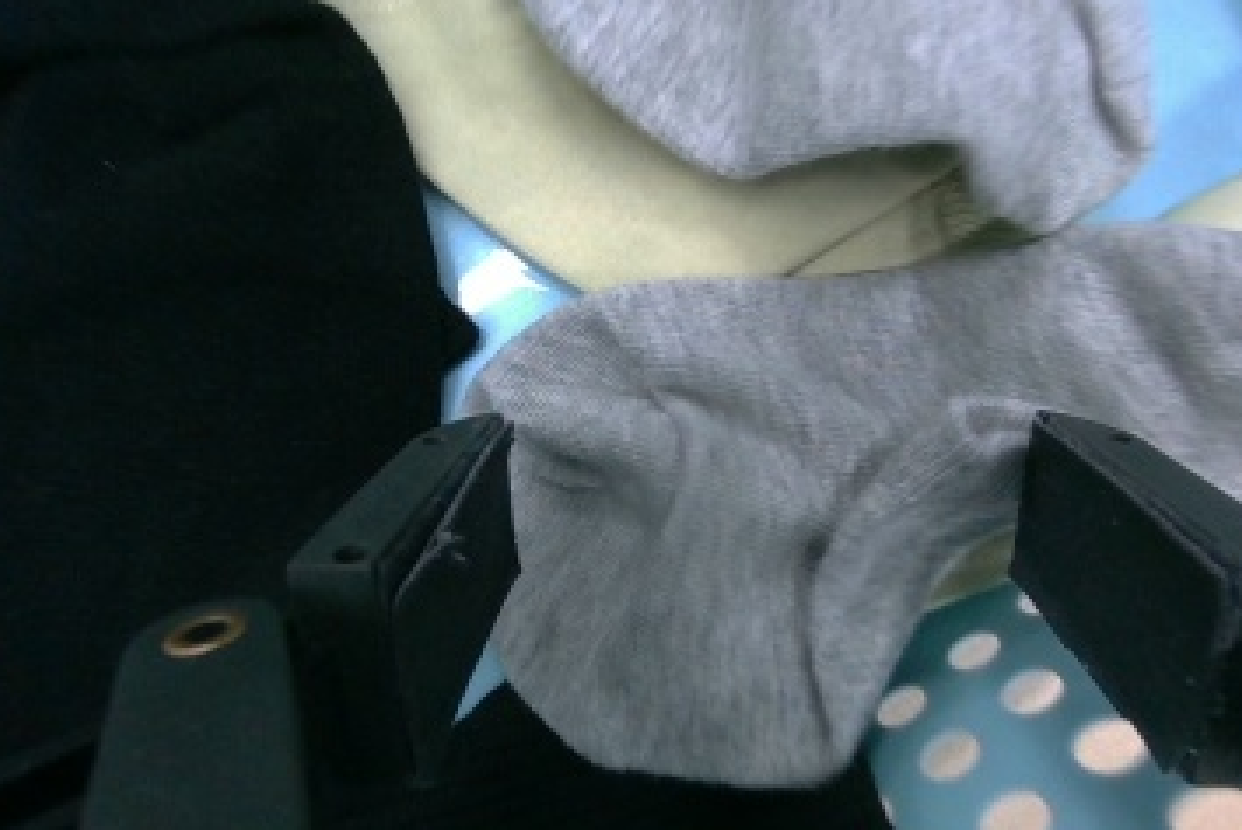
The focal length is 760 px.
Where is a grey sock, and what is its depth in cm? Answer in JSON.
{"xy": [771, 82], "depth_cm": 10.5}
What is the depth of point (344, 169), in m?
0.114
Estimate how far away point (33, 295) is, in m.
0.106
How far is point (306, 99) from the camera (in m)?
0.110
